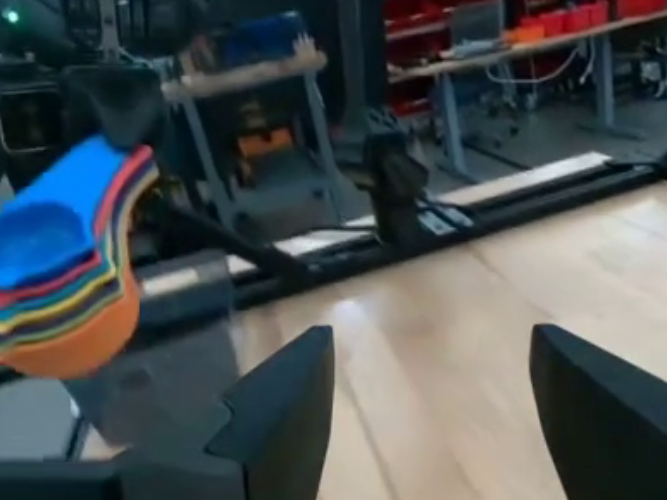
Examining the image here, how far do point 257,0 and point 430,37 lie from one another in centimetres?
122.2

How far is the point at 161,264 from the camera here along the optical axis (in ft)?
2.070

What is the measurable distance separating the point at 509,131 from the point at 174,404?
3888 mm

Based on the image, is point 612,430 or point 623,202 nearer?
point 612,430

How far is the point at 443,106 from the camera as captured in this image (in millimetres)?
3304

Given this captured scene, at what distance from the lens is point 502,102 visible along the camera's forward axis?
4105mm

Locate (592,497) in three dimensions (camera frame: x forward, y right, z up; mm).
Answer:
(79, 38, -36)

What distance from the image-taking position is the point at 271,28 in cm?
274.0

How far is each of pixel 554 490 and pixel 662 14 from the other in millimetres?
3577

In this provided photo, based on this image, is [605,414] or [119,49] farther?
[119,49]

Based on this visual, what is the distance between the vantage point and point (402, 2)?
12.665ft

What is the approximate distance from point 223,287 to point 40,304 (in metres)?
0.331

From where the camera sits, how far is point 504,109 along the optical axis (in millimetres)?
4167

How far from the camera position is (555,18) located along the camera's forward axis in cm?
302.6

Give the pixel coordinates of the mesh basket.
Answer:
(159, 352)

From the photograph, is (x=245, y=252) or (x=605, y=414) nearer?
(x=605, y=414)

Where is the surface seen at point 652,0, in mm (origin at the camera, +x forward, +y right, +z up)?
(3050, 1838, 1437)

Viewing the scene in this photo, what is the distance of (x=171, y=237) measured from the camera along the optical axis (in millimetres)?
615
